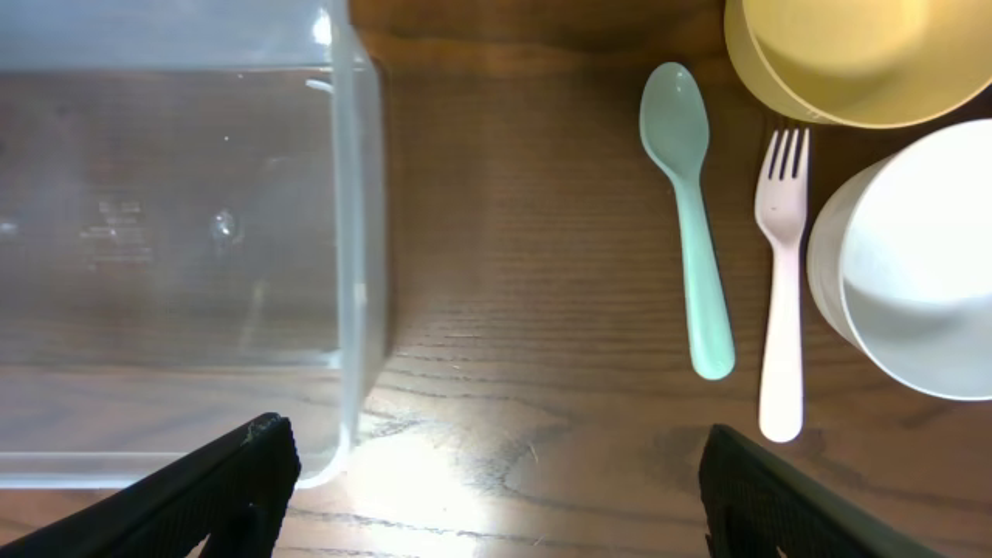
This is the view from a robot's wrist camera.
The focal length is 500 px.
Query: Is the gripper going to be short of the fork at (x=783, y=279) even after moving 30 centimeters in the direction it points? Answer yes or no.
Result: no
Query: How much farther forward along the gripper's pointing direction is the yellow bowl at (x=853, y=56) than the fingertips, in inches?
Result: 7.9 inches
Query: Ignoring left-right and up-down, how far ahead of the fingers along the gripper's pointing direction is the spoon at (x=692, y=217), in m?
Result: 0.173 meters
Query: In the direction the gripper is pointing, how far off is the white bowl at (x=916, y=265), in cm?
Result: 16.5 centimeters
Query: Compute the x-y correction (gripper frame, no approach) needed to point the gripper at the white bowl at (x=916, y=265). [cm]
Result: right 21.7 centimeters, down 3.0 centimeters
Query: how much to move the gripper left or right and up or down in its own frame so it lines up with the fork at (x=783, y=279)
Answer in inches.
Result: right 5.9 inches, down 1.4 inches
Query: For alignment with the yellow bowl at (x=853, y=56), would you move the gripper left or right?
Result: right
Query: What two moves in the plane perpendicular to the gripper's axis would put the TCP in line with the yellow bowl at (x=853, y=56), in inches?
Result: right 7.0 inches, up 2.7 inches
